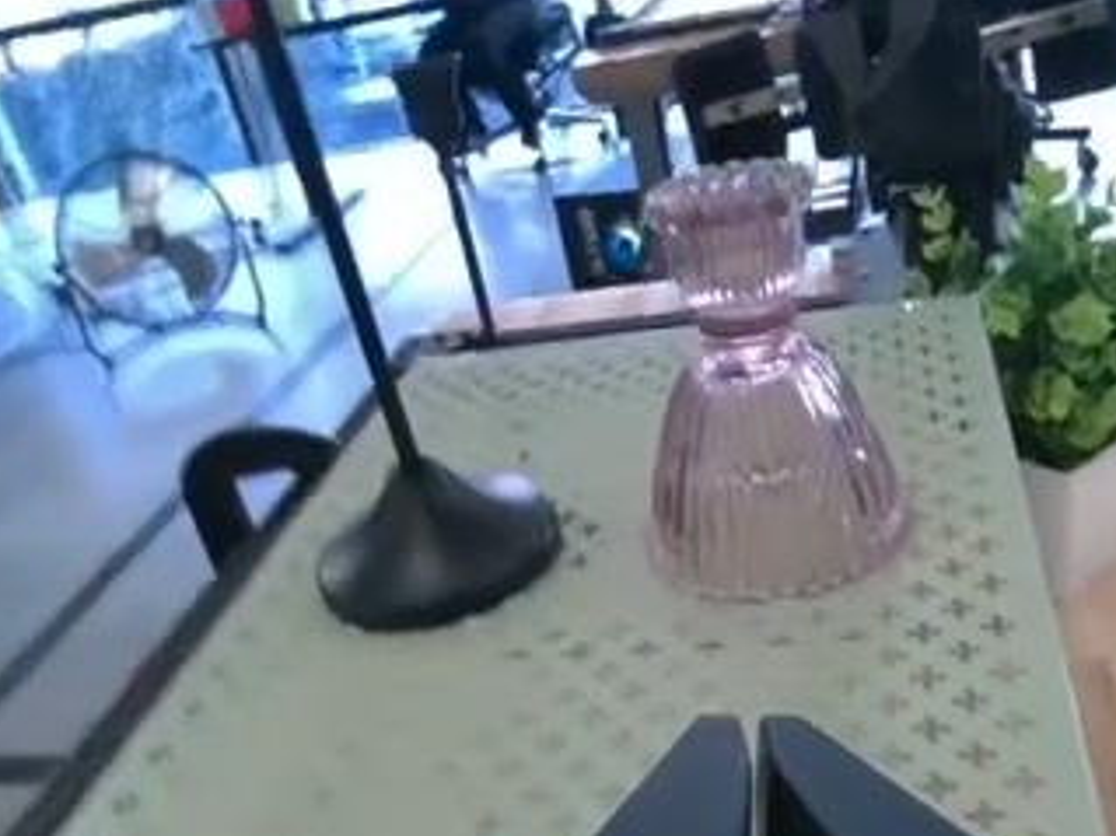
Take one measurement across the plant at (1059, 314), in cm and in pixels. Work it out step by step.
True size ≈ 10.3 cm
Edge pixels: (1023, 179), (1097, 456)
Size in pixels = √((1097 − 1023)² + (456 − 179)²) = 287 px
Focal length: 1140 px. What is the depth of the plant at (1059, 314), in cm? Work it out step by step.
Depth = focal length × true size ÷ size in pixels = 1140 × 10.3 ÷ 287 = 40.9 cm
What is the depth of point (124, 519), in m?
2.776
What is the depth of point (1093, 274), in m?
0.407
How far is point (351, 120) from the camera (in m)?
4.622
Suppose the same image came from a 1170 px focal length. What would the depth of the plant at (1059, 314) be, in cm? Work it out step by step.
Depth = focal length × true size ÷ size in pixels = 1170 × 10.3 ÷ 287 = 42.0 cm
